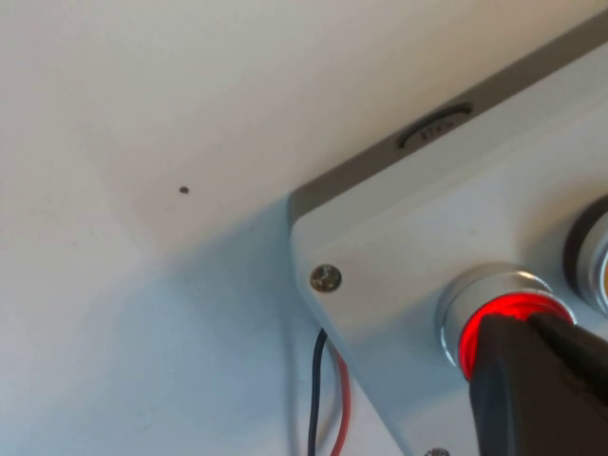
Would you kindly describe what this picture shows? A grey box with round buttons, one of them glowing red, sits on a pale surface with two thin wires beside it and a dark gripper part at the lower right.
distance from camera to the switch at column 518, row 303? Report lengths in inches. about 4.5 inches
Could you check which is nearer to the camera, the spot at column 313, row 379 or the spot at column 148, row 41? the spot at column 148, row 41
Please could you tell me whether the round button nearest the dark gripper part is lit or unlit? The button is lit, glowing red.
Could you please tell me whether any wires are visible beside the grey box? Yes, a black wire and a red wire are visible beside the box.
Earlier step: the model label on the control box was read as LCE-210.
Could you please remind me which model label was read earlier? LCE-210
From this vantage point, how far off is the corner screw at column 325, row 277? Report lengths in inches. about 4.8 inches
